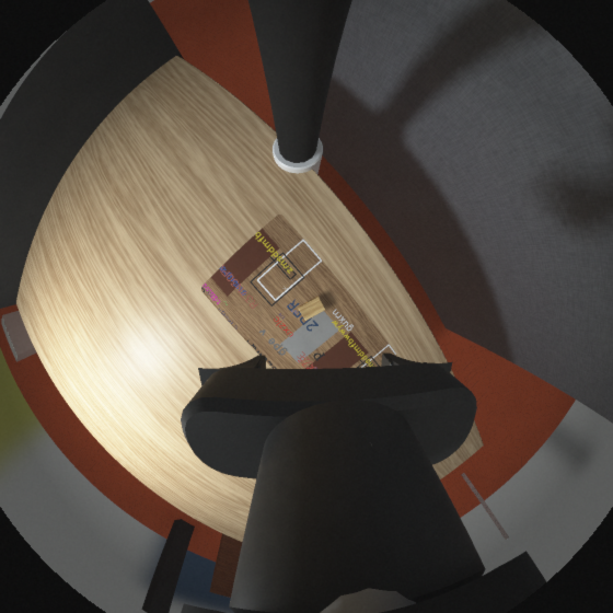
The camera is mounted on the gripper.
Prompt: So how far away from us is the spot at (x=153, y=286) in this picture (inches)?
Response: 15.3 inches

Prompt: So how far away from us is the block seen at (x=311, y=308) in this picture (inches)?
Response: 15.5 inches

Prompt: So how far away from us is the spot at (x=257, y=279) in this picture (inches)?
Response: 15.5 inches

